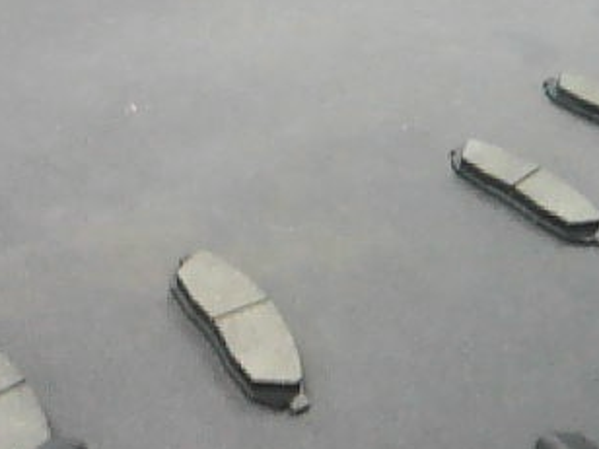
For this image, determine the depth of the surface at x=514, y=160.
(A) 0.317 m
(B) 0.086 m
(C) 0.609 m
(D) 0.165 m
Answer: C
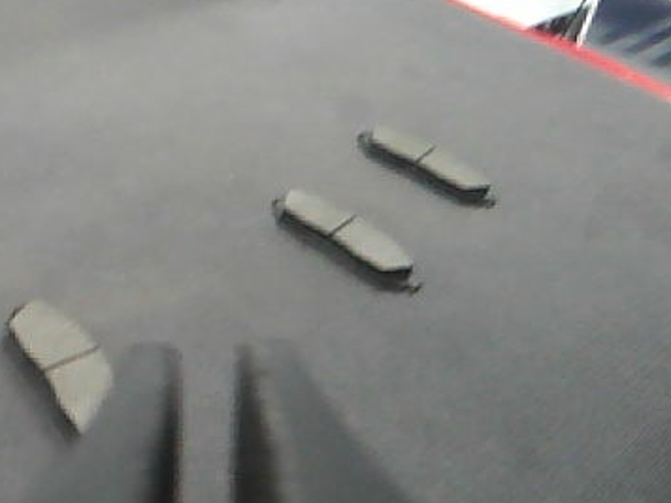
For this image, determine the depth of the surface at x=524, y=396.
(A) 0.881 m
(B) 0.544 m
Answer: B
